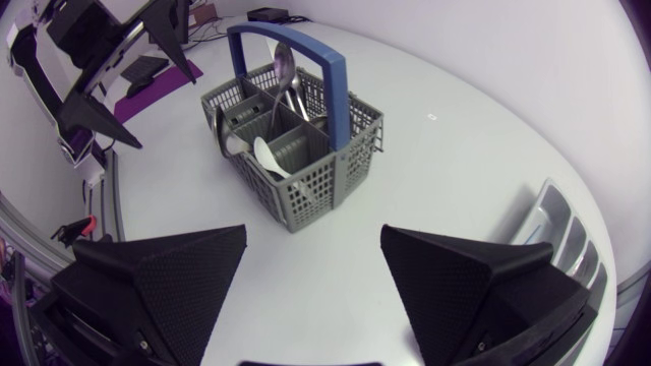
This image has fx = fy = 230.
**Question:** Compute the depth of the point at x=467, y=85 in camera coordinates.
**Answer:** 524mm

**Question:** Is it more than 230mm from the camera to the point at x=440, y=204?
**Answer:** yes

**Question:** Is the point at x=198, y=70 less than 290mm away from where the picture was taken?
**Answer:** no

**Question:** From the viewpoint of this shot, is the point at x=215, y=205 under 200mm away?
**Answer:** no

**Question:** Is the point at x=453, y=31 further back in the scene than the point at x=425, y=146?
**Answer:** yes

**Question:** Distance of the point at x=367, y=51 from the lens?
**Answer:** 651mm

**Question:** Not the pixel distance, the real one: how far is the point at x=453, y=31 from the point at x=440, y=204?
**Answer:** 530mm

